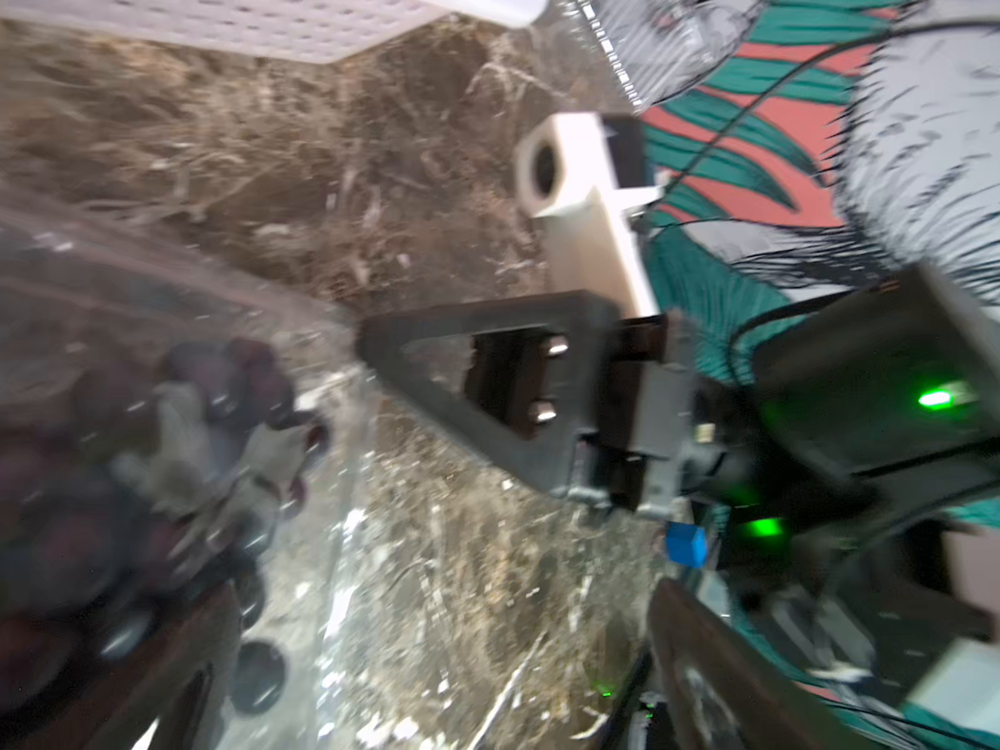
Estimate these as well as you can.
lateral/vertical alignment correction for the white basket near column 293, row 29
Measure in cm.
Answer: 5.6 cm to the left, then 12.2 cm up
How far must I push the gripper forward so the fingertips line up with the white basket near column 293, row 29 in cm?
Answer: 13.5 cm
